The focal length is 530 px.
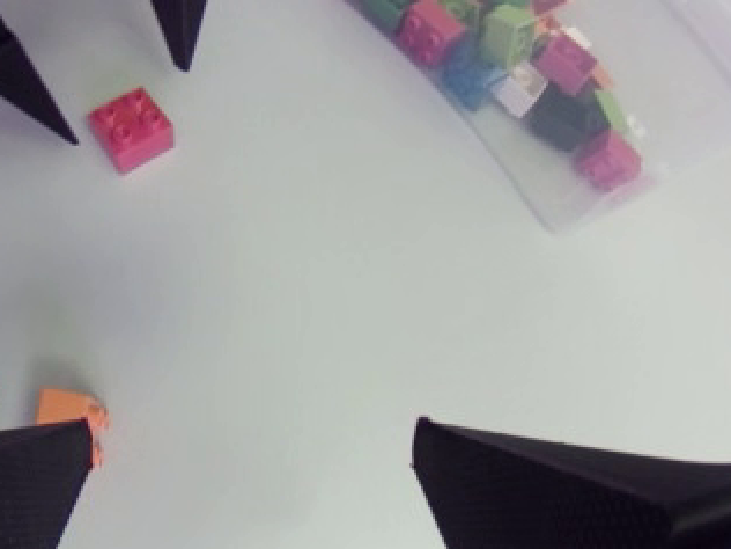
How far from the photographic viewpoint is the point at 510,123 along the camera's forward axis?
0.281 meters

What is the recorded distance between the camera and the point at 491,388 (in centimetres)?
25.7

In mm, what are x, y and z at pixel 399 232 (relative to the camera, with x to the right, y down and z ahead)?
(17, -21, 270)

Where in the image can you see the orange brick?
(68,411)

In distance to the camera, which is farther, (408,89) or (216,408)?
(408,89)

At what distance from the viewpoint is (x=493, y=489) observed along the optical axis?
0.258 ft

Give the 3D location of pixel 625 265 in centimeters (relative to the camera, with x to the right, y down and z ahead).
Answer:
(17.2, -0.7, 31.5)

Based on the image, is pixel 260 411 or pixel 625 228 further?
pixel 625 228

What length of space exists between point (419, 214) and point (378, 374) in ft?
0.290

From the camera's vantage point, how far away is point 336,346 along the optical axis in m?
0.240

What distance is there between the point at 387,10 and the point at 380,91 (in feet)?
0.182

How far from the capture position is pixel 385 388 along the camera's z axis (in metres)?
0.240

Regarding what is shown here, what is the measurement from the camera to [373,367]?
0.242 metres

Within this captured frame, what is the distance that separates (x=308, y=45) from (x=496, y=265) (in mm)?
169

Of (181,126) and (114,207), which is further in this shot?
(181,126)

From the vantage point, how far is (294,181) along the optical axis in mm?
262

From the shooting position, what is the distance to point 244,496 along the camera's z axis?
20.5 cm

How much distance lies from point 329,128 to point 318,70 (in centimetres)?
4.2
